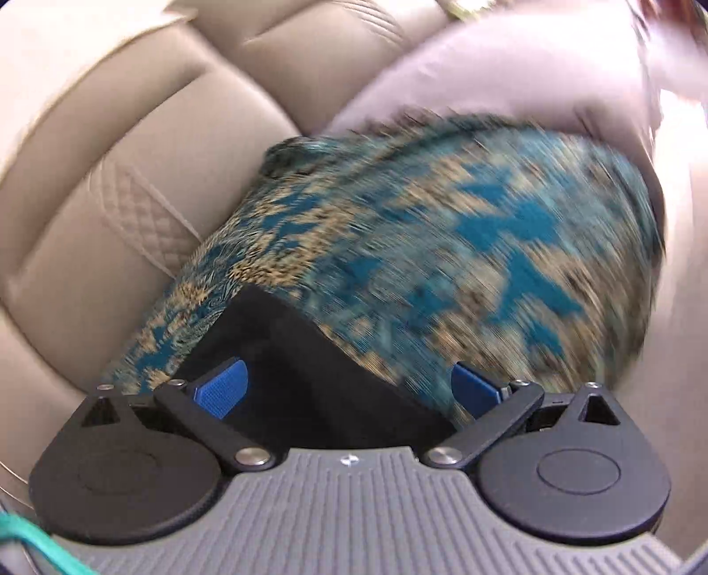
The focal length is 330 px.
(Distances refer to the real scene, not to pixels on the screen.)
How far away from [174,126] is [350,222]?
16.04 inches

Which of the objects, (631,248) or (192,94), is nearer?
(631,248)

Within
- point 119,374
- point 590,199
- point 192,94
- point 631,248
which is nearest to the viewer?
point 631,248

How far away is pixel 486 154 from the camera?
0.280 meters

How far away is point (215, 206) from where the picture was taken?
504 millimetres

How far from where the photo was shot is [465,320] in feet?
0.607

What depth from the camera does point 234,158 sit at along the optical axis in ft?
1.673

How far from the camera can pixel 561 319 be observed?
161 millimetres

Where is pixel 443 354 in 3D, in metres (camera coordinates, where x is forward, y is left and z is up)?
(0.178, -0.052, -0.041)

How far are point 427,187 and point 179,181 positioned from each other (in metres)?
0.404

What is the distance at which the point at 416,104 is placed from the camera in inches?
17.59

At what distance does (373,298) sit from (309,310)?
0.167ft

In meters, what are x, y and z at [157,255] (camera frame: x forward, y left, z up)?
(0.462, 0.313, 0.043)

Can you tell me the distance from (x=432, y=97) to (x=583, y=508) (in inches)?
20.24

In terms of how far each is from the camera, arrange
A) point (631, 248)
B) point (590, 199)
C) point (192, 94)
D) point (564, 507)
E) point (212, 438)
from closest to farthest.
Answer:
point (564, 507) → point (212, 438) → point (631, 248) → point (590, 199) → point (192, 94)

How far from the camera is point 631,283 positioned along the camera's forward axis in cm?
17.0

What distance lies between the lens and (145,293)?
461mm

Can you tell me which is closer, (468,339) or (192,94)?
(468,339)

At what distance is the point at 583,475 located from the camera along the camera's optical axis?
42 mm

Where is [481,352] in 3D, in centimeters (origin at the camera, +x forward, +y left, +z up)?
(16.9, -7.1, -3.8)

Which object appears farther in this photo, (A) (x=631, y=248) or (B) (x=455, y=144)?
(B) (x=455, y=144)

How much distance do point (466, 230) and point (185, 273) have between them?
381 mm

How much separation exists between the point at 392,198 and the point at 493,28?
62.8 centimetres
